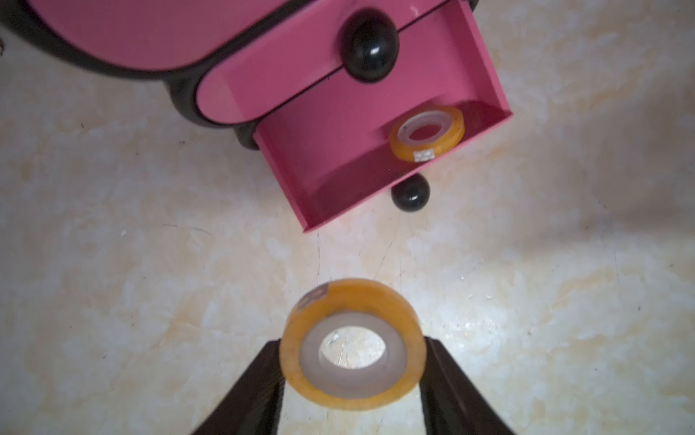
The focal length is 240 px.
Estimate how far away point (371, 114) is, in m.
0.19
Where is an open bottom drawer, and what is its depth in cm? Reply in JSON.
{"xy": [331, 157], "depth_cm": 19.4}
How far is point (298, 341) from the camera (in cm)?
8.2
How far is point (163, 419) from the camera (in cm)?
23.6
